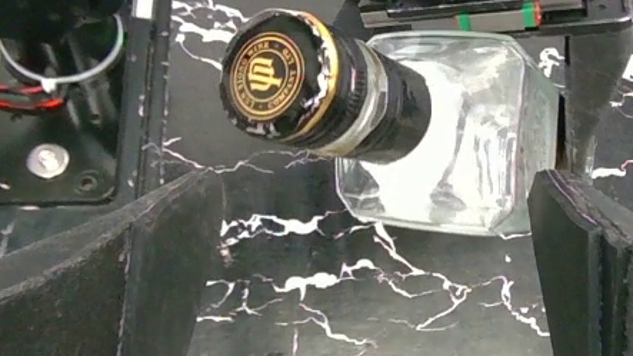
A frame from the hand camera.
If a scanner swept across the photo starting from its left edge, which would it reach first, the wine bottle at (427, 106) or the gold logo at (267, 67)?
the gold logo
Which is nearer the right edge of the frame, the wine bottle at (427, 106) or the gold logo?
the wine bottle
